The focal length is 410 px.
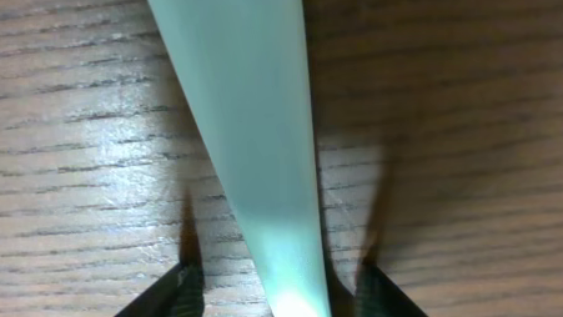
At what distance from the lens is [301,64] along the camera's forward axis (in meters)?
0.064

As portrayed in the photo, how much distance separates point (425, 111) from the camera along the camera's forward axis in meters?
0.072

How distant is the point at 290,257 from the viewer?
8.2 cm

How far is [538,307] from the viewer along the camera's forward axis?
0.102 metres

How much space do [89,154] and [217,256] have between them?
1.41 inches

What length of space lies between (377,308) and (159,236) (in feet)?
0.158

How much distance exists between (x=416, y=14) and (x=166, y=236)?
0.219 ft

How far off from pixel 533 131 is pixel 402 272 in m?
0.042

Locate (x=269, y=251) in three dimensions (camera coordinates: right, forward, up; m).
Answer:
(-0.003, 0.082, -0.019)

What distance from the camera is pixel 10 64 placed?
0.067 m

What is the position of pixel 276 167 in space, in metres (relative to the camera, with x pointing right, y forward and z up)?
(-0.001, 0.071, -0.002)

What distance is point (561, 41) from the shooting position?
6.5 centimetres

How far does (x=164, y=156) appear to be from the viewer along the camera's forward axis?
7.8 cm

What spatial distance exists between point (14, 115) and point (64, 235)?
0.030 metres

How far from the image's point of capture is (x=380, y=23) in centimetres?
6.3

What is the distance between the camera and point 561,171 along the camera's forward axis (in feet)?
0.259

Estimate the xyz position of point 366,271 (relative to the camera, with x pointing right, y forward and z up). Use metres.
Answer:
(0.019, 0.090, -0.025)

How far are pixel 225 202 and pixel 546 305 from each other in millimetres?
83
